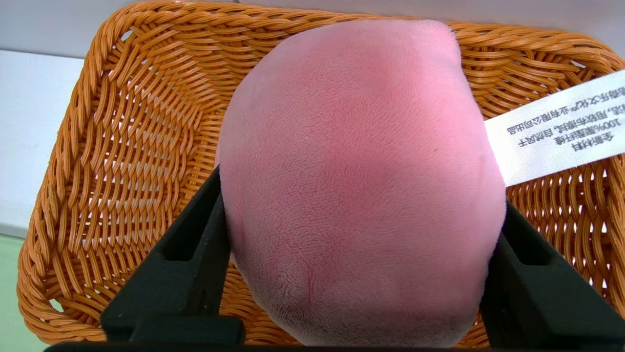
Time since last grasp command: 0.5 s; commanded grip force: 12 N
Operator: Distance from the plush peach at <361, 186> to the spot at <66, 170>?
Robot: Roughly 0.183 metres.
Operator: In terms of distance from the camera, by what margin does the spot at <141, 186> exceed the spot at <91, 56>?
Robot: Roughly 0.029 metres.
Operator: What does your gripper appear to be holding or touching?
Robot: It appears to be holding a soft pink plush object with a white fabric tag.
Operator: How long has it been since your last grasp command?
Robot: It has been 0.5 s since my last grasp command.
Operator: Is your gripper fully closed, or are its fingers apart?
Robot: My gripper is partly open, with its fingers apart.
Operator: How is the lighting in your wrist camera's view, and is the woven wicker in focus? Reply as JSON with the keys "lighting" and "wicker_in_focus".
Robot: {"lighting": "bright", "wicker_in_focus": true}
